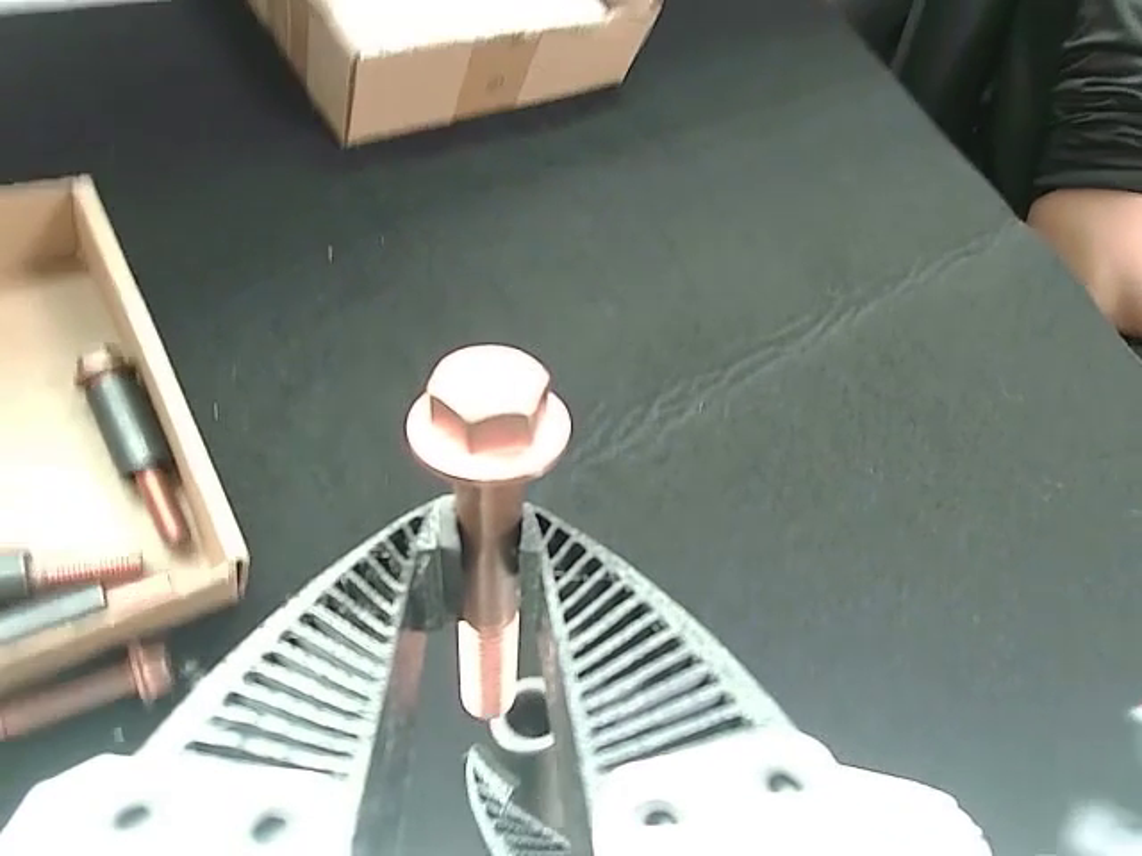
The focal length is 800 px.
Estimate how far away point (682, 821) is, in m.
0.08
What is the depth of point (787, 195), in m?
0.57
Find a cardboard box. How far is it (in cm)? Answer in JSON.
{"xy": [68, 293], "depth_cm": 37.3}
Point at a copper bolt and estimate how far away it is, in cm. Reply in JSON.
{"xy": [145, 676], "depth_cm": 28.3}
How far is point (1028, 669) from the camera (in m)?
0.38
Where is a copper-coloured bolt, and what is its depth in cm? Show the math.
Location: (116, 400)
Endpoints: (94, 351), (184, 544)
Span in pixels = sqrt((184 - 94)**2 + (544 - 351)**2) = 213 px
Real span ~ 8.8 cm
Depth = focal length * real span / span in pixels = 800 * 8.8 / 213 = 33.1 cm
